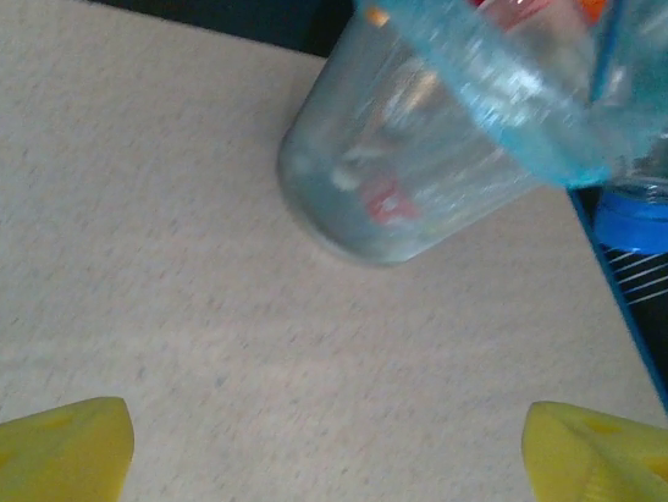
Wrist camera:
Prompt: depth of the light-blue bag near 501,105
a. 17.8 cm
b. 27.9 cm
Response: b. 27.9 cm

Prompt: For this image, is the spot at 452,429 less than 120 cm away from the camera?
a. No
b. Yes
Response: b. Yes

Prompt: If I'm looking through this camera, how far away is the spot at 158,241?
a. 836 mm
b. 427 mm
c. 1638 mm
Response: b. 427 mm

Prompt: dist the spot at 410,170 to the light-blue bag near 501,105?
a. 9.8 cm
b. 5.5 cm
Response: a. 9.8 cm

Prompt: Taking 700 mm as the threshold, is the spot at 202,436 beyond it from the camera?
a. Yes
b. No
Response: b. No

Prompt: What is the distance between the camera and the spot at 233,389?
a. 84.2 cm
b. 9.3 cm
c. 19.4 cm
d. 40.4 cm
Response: d. 40.4 cm

